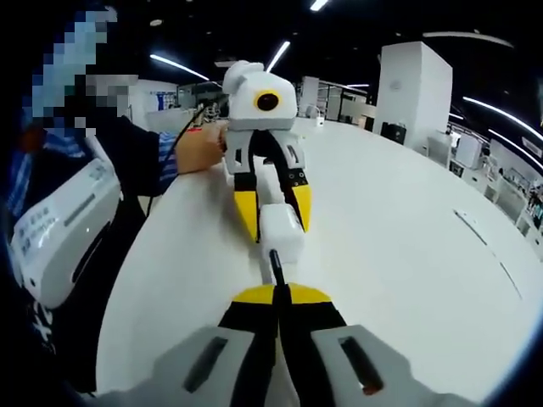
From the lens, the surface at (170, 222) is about 188 millimeters away.
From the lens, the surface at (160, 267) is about 132 millimeters away.
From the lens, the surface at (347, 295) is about 128 millimeters away.
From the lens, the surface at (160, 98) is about 4456 millimeters away.
